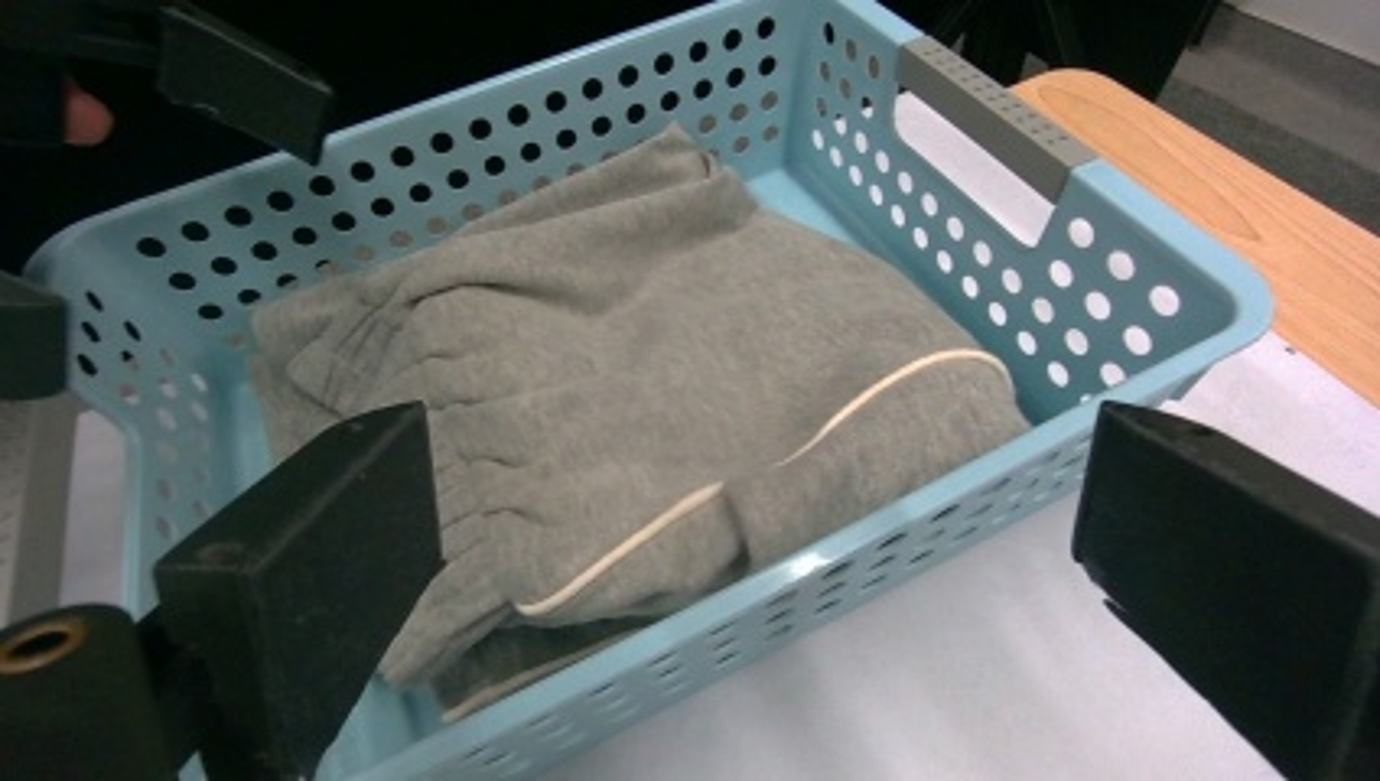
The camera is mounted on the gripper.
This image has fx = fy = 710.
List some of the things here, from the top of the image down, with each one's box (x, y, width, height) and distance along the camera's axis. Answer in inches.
- light blue plastic basket: [29, 0, 1240, 781]; 7.5 in
- gray cloth garment: [254, 130, 771, 557]; 7.9 in

